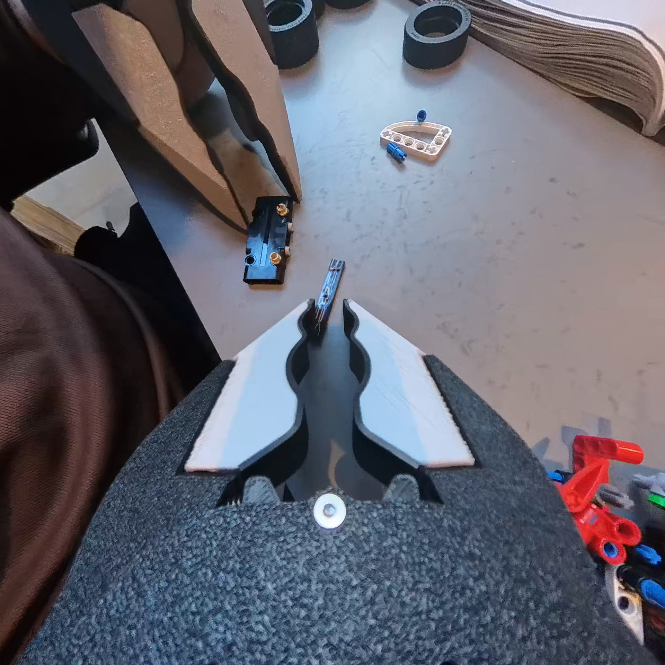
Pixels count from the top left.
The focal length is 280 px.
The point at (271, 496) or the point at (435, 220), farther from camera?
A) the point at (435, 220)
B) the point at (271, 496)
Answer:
A
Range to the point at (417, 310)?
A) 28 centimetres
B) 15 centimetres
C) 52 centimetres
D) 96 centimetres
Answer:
B
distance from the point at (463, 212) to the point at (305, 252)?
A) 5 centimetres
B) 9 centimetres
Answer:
B
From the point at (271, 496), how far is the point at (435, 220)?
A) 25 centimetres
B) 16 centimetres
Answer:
B
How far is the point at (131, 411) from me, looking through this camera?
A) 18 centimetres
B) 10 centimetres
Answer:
A
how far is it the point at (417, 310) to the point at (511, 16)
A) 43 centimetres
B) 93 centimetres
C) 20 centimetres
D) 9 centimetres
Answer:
C
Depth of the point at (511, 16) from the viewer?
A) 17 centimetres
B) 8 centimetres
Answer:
A
